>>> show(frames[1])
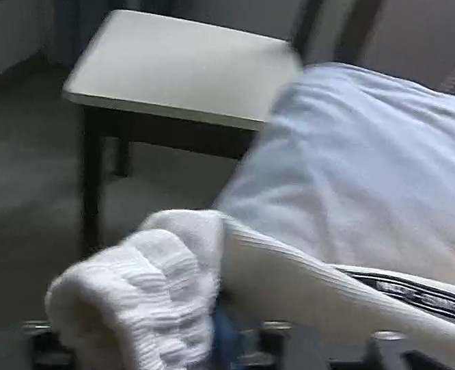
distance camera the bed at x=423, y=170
The bed at x=423, y=170 has a depth from the camera of 290 millimetres.

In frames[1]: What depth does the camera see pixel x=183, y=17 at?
The distance from the camera to pixel x=183, y=17 is 1515 millimetres.

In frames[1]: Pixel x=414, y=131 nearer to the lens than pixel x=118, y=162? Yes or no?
Yes

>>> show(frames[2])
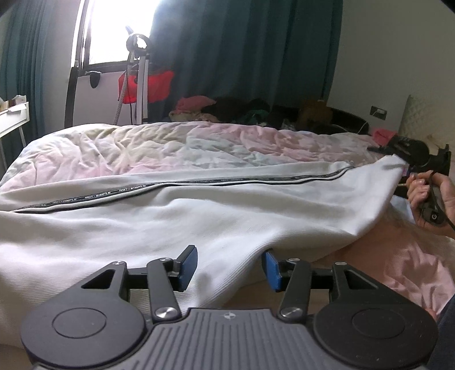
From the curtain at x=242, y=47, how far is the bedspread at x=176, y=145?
As the crow flies, the curtain at x=242, y=47 to the bedspread at x=176, y=145 is 1385 millimetres.

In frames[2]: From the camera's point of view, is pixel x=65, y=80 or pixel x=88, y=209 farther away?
Comparing pixel x=88, y=209 with pixel x=65, y=80, the object at greater depth is pixel x=65, y=80.

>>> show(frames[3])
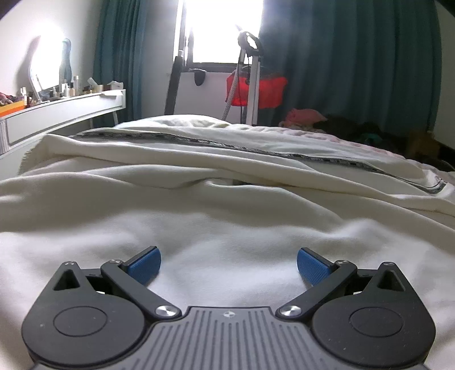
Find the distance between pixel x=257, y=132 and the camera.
The range from the camera to pixel x=257, y=132 is 441 millimetres.

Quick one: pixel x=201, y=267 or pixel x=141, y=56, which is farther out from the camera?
Out of pixel x=141, y=56 and pixel x=201, y=267, the one further from the camera is pixel x=141, y=56.

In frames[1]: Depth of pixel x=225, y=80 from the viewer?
The photo places pixel x=225, y=80 at a depth of 866 millimetres.

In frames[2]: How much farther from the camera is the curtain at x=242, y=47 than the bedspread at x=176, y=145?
The camera's distance to the curtain at x=242, y=47 is greater than its distance to the bedspread at x=176, y=145 by 917 millimetres.

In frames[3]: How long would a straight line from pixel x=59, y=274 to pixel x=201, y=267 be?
In the real scene, pixel x=59, y=274 and pixel x=201, y=267 are separated by 95 millimetres, point to point.

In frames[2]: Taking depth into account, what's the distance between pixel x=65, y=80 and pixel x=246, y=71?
Pixel x=246, y=71 lies at a distance from pixel x=65, y=80 of about 1537 millimetres.

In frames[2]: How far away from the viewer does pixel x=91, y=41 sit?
The camera's distance to pixel x=91, y=41 comes out to 1229 millimetres.

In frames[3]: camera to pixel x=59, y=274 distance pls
In camera coordinates, pixel x=59, y=274 has a depth of 67 millimetres.

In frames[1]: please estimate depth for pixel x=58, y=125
The z-distance from the camera to pixel x=58, y=125 is 1381 millimetres.

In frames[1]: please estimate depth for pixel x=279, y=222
The photo places pixel x=279, y=222 at a depth of 257 millimetres.

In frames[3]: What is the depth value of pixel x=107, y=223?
Looking through the camera, pixel x=107, y=223 is about 165 millimetres away.

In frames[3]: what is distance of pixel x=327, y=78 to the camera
Pixel x=327, y=78 lies at roughly 1274 millimetres from the camera.

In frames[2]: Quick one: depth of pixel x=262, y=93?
From where the picture was taken, pixel x=262, y=93 is about 1701 millimetres away.

